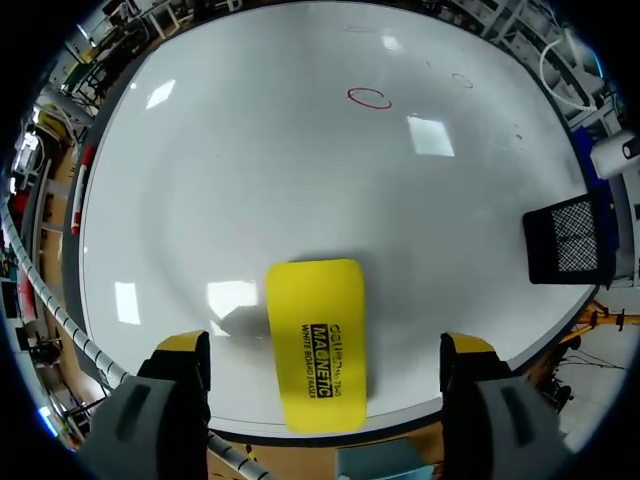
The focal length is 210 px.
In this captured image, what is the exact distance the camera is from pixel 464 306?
12.7 cm

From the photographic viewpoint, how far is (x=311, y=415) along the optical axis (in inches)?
3.60

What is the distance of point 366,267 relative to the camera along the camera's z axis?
129 mm

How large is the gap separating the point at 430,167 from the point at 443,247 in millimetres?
61

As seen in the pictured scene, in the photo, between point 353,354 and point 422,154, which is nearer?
point 353,354

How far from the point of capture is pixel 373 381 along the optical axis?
12.1cm

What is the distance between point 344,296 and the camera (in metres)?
0.101

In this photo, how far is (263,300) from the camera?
12.5cm

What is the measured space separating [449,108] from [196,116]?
0.790 ft

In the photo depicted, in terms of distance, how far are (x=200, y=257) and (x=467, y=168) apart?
0.718 ft

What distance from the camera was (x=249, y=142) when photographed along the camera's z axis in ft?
0.450

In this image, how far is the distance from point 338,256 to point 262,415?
5.28 inches

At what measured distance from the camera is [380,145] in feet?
0.457

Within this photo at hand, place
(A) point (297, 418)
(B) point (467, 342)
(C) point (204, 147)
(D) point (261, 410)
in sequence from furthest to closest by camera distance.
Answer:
(C) point (204, 147) → (D) point (261, 410) → (A) point (297, 418) → (B) point (467, 342)

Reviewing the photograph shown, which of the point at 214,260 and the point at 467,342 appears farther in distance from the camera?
the point at 214,260

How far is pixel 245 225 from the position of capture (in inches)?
5.13

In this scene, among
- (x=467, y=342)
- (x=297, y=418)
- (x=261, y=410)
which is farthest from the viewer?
(x=261, y=410)

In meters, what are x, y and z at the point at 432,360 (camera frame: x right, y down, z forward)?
(0.078, 0.084, 0.123)

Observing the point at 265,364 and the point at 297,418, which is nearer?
the point at 297,418

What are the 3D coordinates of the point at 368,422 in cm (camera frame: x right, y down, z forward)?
(3.3, 13.6, 11.6)

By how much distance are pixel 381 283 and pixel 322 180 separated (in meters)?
0.077

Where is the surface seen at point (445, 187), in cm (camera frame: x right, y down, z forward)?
(9.1, -4.4, 13.7)

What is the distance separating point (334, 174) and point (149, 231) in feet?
0.506
